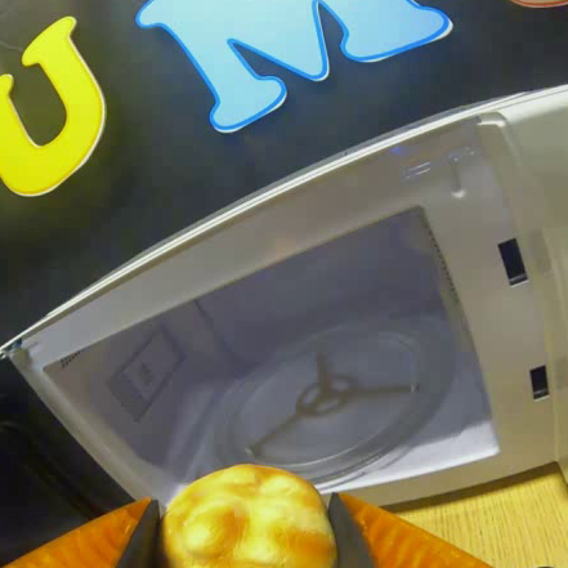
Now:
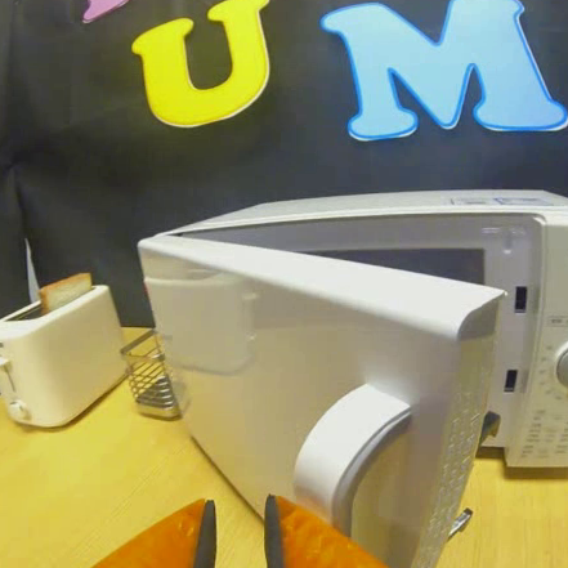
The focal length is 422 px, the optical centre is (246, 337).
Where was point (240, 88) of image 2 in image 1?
[81, 127]
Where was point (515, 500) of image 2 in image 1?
out of view
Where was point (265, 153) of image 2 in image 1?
[136, 190]
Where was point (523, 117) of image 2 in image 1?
[400, 36]
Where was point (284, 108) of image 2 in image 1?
[135, 131]
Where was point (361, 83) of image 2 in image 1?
[204, 68]
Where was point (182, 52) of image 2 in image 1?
[12, 111]
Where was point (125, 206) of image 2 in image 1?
[25, 302]
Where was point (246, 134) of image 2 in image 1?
[109, 176]
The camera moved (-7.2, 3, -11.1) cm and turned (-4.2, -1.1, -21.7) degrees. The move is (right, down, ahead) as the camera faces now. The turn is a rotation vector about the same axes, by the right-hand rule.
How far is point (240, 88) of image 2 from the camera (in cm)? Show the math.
In image 1: (81, 127)
Lens distortion: too large to triangulate
Depth by eye ≈ 62.5 cm
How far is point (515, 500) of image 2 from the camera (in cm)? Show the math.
In image 1: out of view, so can't triangulate
Depth by eye ≈ 27.1 cm
